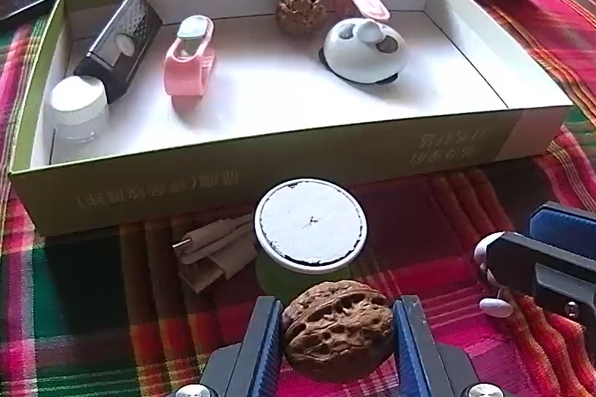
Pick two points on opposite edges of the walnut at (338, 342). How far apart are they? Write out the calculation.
Actual size: about 2.6 cm
Opposite edges: (337, 281), (339, 382)
Size in pixels = sqrt((339 - 337)^2 + (382 - 281)^2) = 101 px
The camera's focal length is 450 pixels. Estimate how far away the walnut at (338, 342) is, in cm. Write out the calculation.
Distance = focal length * actual size / size in pixels = 450 * 2.6 / 101 = 11.6 cm
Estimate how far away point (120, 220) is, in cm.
15.4
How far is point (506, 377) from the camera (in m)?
0.143
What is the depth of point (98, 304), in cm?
13.8
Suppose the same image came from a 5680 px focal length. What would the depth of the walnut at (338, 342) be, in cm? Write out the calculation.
Distance = focal length * actual size / size in pixels = 5680 * 2.6 / 101 = 146.2 cm
